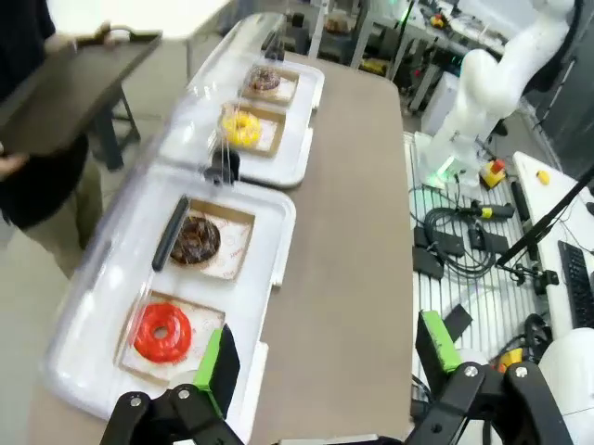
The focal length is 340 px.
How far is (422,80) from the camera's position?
2338 millimetres

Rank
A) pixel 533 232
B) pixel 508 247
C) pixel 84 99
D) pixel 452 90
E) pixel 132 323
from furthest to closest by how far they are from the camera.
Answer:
1. pixel 452 90
2. pixel 508 247
3. pixel 533 232
4. pixel 84 99
5. pixel 132 323

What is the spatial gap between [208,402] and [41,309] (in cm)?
167.9

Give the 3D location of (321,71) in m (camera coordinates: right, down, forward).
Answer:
(0.078, -0.472, 0.947)

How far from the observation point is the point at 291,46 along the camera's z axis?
2.49 metres

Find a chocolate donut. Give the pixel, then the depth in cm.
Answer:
(195, 238), 53.4 cm

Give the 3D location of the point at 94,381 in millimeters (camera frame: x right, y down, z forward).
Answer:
(-200, 153, 267)

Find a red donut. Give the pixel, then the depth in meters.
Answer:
(162,331), 0.449 meters

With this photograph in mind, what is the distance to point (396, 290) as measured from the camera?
585mm

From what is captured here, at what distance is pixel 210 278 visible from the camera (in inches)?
20.92

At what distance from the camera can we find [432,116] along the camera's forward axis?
2197 millimetres

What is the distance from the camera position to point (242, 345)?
0.48m

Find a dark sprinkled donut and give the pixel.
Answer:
(264, 79)

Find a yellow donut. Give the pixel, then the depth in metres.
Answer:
(242,128), 0.695 metres

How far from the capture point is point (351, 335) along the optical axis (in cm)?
52.7

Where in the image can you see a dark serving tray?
[70,84]

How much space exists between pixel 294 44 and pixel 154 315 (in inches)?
101.46

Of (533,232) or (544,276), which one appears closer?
(533,232)

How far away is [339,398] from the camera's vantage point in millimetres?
466

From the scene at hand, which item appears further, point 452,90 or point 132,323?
point 452,90

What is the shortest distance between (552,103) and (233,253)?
3769mm

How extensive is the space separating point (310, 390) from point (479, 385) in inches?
17.08
